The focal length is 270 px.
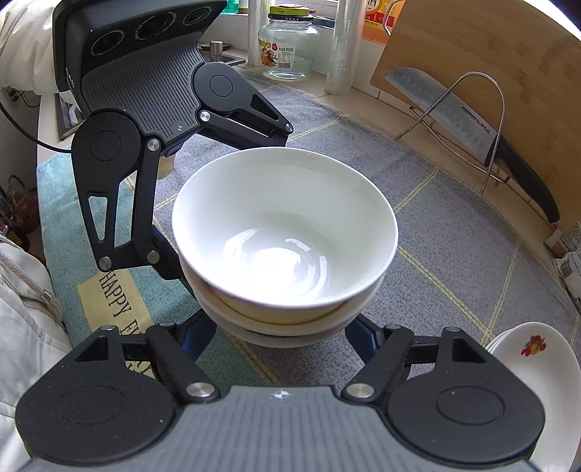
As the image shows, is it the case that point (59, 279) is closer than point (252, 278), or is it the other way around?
point (252, 278)

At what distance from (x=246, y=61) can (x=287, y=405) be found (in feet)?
2.197

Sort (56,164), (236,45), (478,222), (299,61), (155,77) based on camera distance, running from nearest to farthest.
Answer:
1. (155,77)
2. (478,222)
3. (56,164)
4. (299,61)
5. (236,45)

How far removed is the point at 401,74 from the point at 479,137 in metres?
0.136

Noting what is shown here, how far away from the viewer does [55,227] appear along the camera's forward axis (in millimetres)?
226

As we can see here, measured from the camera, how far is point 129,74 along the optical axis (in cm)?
11.5

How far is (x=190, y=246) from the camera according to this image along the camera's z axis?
11.4 cm

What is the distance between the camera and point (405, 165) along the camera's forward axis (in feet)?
0.998

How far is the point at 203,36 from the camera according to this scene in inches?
25.52

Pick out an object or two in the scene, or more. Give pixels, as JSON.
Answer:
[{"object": "red motif", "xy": [534, 349]}]

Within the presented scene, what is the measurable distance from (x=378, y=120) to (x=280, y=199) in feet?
1.044

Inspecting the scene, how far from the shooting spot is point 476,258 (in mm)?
229

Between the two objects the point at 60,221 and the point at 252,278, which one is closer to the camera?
the point at 252,278

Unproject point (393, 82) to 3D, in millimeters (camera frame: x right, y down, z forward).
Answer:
(160, -234, 305)

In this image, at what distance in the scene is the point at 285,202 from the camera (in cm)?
15.5

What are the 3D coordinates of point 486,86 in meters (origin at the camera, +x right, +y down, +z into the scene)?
(0.257, -0.203, 0.217)

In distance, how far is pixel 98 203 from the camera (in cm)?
23.8

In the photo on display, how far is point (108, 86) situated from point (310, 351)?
0.212 meters
